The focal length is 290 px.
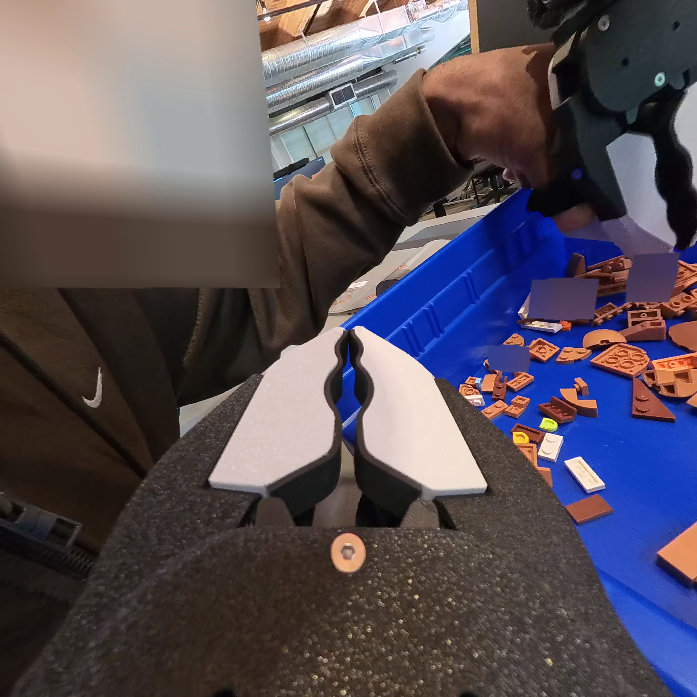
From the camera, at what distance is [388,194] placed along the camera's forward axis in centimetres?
24.2

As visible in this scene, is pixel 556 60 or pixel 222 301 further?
pixel 222 301

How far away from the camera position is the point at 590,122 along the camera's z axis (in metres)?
0.15

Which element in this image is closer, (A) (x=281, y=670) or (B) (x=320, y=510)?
(A) (x=281, y=670)

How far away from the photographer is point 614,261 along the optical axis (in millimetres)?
253

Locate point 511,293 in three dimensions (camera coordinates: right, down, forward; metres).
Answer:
(0.140, -0.047, 0.252)

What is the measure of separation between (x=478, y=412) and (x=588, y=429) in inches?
4.96

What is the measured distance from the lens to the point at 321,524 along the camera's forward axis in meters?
0.19

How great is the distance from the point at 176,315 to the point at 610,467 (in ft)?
1.09

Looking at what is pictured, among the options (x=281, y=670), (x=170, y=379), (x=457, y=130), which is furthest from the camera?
(x=170, y=379)

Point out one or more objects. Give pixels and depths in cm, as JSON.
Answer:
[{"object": "brown sleeve", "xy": [358, 211], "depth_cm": 25.7}]

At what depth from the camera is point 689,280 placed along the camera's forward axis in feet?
0.66

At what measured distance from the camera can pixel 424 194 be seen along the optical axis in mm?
245

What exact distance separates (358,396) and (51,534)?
0.548ft

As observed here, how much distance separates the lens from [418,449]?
7.3cm

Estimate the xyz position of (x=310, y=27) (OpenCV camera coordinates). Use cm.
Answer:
(-55.3, -467.2, 426.0)

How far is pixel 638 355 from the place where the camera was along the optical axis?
0.18 m

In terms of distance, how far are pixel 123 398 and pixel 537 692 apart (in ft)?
0.93
